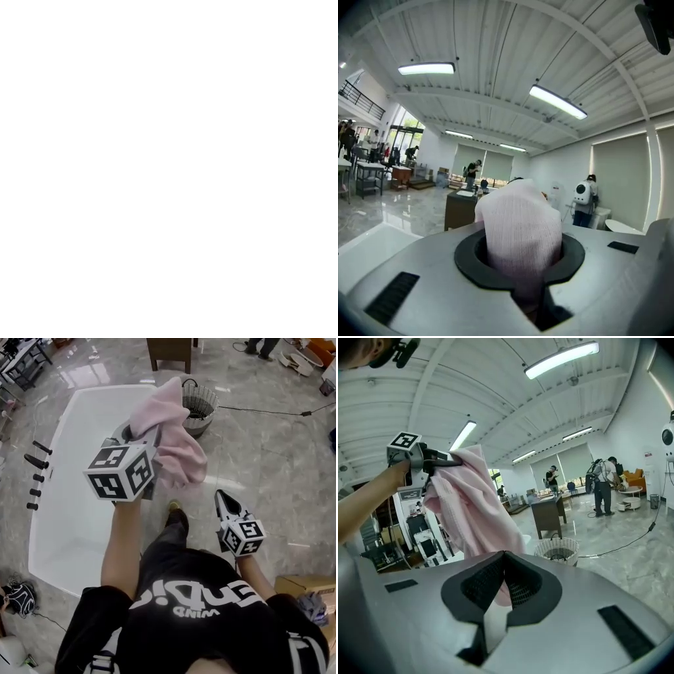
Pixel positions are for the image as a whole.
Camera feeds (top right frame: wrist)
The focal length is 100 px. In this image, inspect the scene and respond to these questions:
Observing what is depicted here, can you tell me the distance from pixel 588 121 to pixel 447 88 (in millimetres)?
3487

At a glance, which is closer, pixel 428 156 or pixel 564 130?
pixel 564 130

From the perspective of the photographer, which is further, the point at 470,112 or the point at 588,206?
the point at 470,112

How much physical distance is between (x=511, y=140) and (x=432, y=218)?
3709 mm

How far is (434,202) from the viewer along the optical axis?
2.701 m

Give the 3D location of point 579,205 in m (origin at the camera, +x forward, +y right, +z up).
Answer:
(1.546, 1.382, -0.731)

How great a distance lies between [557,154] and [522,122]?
2.043 m

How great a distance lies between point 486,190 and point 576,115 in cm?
513.8

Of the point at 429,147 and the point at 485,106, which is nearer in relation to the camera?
the point at 485,106

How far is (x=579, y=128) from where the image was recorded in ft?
7.598

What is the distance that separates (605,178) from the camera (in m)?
1.815

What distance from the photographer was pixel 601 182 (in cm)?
192.0

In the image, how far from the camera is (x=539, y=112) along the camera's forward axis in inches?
87.24

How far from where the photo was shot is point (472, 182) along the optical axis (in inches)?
141.85

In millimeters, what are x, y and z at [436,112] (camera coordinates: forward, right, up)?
(2926, -2509, 1944)

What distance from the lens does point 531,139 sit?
398.4 centimetres

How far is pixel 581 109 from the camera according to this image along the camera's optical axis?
1.347m
